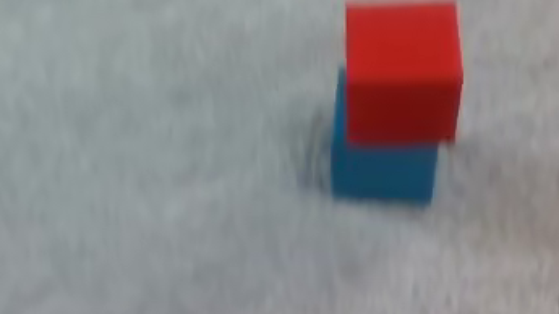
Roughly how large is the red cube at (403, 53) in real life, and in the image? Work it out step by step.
True size ≈ 4.9 cm
Edge pixels: (403, 2), (405, 145)
Size in the image = sqrt((405 - 403)^2 + (145 - 2)^2) = 143 px
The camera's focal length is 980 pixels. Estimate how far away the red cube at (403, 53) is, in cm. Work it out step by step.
Distance from the camera = focal length * true size / size in the image = 980 * 4.9 / 143 = 33.6 cm
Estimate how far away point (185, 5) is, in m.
0.482
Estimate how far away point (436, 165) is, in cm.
36.3
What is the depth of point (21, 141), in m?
0.435
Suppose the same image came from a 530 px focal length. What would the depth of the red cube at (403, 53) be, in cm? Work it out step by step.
Distance from the camera = focal length * true size / size in the image = 530 * 4.9 / 143 = 18.2 cm
